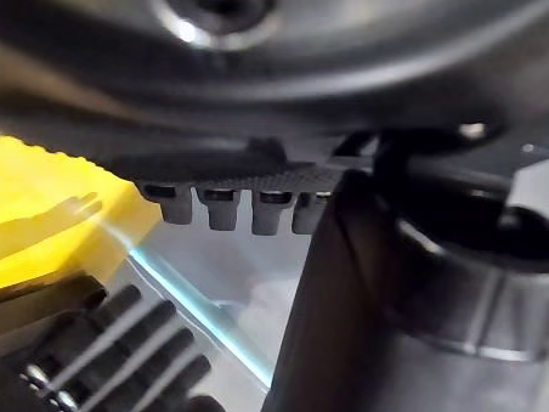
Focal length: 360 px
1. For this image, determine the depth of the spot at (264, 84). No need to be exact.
Around 2 inches.
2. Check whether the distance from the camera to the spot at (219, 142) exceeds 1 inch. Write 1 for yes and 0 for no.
1
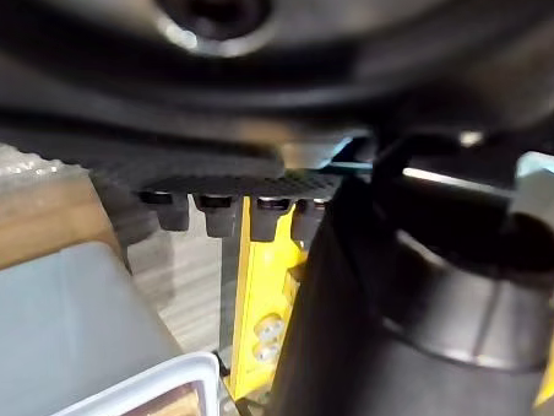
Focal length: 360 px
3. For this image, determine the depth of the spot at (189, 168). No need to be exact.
Around 3 inches.
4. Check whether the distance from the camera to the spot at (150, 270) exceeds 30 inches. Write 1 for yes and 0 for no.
1
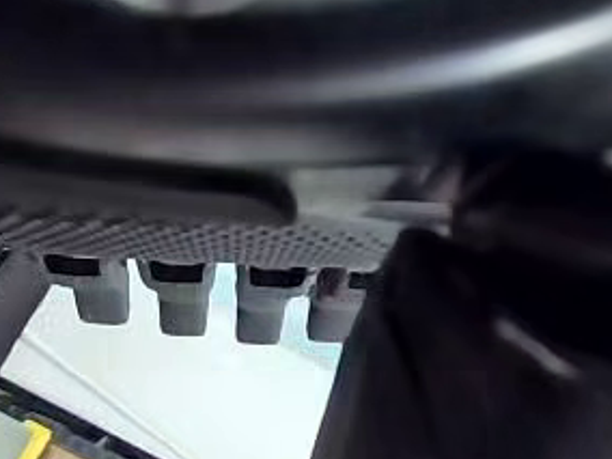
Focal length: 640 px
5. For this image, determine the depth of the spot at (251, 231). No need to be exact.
Around 3 inches.
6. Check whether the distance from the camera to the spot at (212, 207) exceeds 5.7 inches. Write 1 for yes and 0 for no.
0
